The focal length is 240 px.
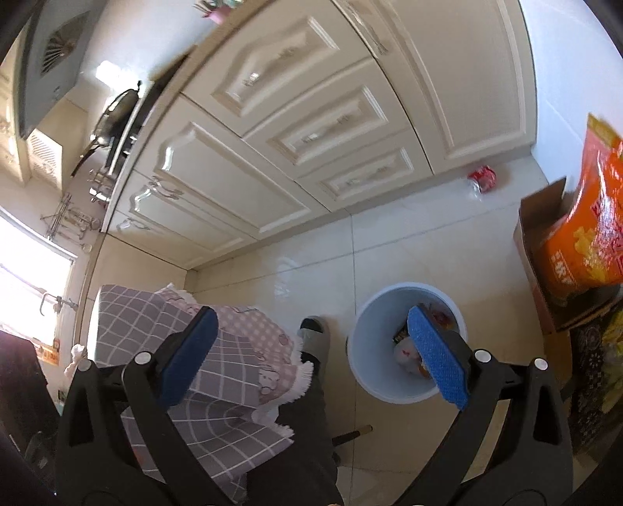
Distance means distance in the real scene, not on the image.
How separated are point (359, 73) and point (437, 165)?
0.399m

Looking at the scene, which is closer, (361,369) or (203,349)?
(203,349)

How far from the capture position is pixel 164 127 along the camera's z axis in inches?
21.04

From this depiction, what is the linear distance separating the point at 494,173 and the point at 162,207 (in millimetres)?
1294

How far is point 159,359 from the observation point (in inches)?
2.65

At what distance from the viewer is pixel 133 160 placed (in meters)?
0.631

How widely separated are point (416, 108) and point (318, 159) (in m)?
0.318

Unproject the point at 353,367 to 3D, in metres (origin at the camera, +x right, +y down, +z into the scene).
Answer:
(0.082, 0.262, 0.442)

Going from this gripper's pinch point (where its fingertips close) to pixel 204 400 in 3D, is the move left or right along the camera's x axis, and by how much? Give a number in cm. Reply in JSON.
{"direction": "left", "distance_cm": 15.0}

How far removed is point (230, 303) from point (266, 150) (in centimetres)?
88.7

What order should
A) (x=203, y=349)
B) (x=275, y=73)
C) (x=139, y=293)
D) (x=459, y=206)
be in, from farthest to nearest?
(x=459, y=206) > (x=275, y=73) > (x=139, y=293) > (x=203, y=349)

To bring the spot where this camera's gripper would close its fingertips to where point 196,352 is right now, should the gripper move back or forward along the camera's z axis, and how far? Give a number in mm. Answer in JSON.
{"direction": "back", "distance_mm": 44}

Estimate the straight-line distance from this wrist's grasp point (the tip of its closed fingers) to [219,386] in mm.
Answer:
253

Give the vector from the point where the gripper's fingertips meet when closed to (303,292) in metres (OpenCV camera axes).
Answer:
(-0.041, 0.172, 0.826)

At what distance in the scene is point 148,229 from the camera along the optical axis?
1.067 metres

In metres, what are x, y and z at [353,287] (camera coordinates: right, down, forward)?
(0.142, 0.164, 0.830)

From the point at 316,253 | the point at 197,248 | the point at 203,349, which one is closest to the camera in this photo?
the point at 203,349

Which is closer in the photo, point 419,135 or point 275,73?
point 275,73

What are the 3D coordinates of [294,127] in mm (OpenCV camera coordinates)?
(-49, -293, 577)

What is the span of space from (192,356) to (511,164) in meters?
0.973

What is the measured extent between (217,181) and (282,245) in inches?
18.80

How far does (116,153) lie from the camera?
28.83 inches

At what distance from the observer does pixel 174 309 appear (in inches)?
16.25

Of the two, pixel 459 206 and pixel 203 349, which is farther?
pixel 459 206

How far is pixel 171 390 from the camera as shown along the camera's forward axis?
0.062 m

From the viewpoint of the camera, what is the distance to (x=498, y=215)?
599 millimetres

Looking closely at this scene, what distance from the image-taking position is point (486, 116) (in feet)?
1.540
